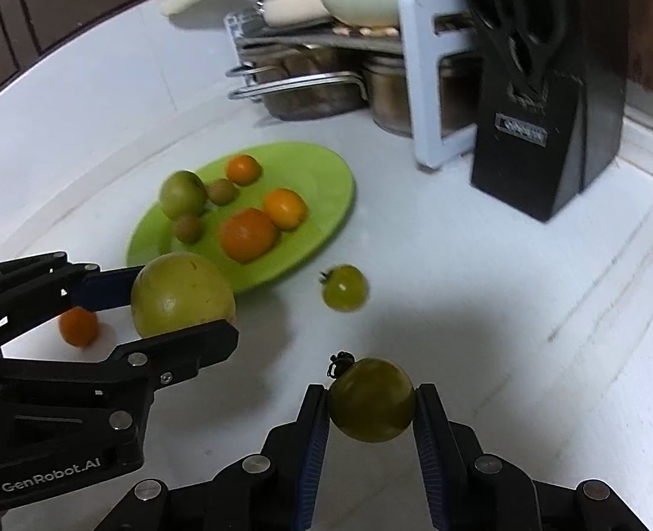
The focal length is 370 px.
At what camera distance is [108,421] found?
81 mm

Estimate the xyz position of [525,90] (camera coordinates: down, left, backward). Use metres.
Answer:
(-0.126, -0.133, -0.208)

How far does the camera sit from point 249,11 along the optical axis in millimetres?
467

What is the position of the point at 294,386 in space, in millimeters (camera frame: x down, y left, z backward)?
(70, 20, -205)

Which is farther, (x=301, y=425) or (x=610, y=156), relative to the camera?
(x=610, y=156)

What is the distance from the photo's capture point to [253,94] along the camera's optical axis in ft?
1.329

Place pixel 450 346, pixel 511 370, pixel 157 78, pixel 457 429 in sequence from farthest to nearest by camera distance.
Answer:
1. pixel 157 78
2. pixel 450 346
3. pixel 511 370
4. pixel 457 429

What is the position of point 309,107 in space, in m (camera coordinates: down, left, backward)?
(-0.208, 0.026, -0.453)

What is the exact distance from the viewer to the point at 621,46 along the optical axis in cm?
17.9

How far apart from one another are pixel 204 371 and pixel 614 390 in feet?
0.831

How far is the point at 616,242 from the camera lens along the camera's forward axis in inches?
8.68

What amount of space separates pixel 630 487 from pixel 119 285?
275mm

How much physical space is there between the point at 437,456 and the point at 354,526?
10.5cm

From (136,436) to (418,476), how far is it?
13.1 centimetres

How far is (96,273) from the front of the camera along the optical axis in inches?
5.89

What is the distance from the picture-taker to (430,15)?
0.217 meters

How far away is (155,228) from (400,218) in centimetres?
23.7

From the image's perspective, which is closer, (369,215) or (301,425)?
(301,425)

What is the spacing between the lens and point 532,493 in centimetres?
5.6

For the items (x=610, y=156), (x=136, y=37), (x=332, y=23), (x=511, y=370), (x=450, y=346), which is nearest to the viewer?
(x=511, y=370)

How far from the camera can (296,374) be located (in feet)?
0.690

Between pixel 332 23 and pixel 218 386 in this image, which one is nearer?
pixel 218 386

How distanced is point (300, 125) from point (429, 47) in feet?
0.845
